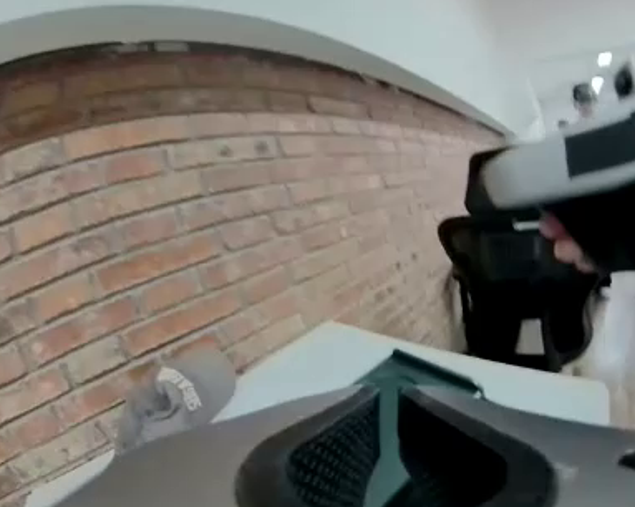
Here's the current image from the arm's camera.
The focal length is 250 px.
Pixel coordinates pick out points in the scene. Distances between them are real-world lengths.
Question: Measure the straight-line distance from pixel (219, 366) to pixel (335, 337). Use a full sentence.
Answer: The distance of pixel (219, 366) from pixel (335, 337) is about 26.3 centimeters.

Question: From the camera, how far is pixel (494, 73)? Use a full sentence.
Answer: The camera's distance to pixel (494, 73) comes out to 130.5 centimeters.

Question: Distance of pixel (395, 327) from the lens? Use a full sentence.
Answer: In this image, the depth of pixel (395, 327) is roughly 84.2 centimeters.

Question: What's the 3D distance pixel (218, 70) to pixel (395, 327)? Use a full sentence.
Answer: The distance of pixel (218, 70) from pixel (395, 327) is about 90.7 centimeters.

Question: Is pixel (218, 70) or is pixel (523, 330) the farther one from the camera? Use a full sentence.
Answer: Given pixel (218, 70) and pixel (523, 330), the farther one from the lens is pixel (523, 330).

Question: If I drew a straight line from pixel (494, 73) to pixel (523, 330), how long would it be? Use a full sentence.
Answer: As the crow flies, pixel (494, 73) to pixel (523, 330) is 183.5 centimeters.

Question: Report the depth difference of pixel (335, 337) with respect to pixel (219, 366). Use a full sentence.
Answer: The distance from the camera to pixel (335, 337) minus the distance to pixel (219, 366) comes out to 14.0 centimeters.

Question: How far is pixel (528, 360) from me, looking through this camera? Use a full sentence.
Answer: The camera's distance to pixel (528, 360) comes out to 61.4 centimeters.

